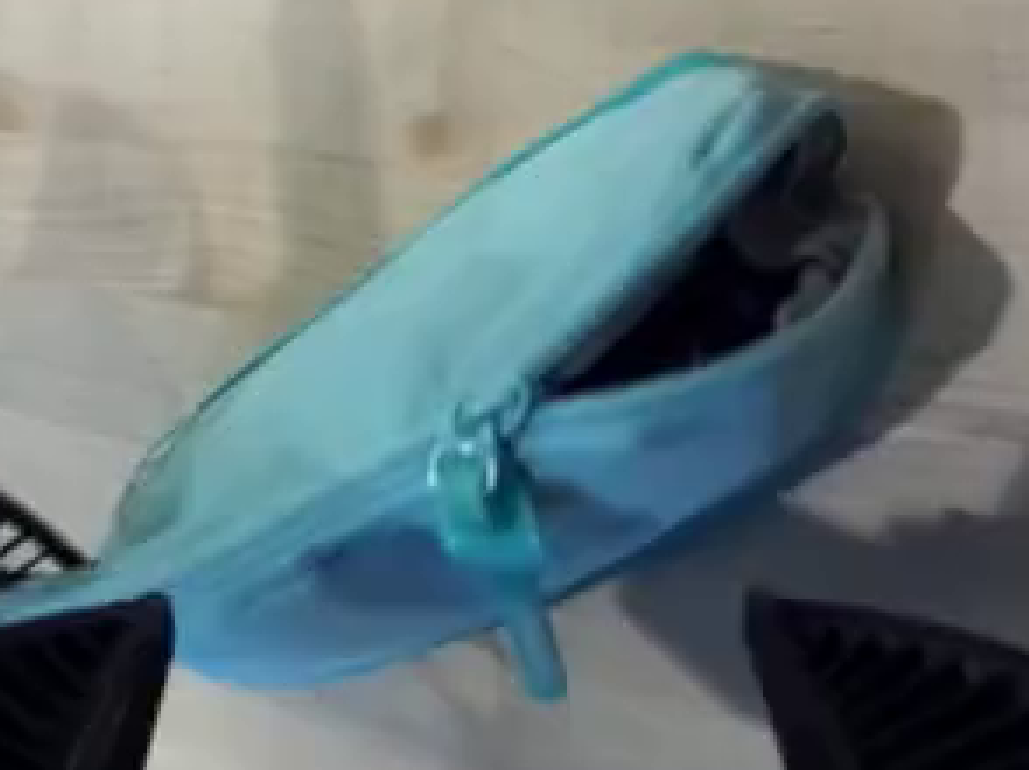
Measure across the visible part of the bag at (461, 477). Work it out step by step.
Actual size ~ 16.4 cm
Opposite edges: (229, 680), (841, 147)
Size in pixels = sqrt((841 - 229)**2 + (680 - 147)**2) = 812 px
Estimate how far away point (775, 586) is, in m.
0.280
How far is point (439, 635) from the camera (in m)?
0.266
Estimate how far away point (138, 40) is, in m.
0.371
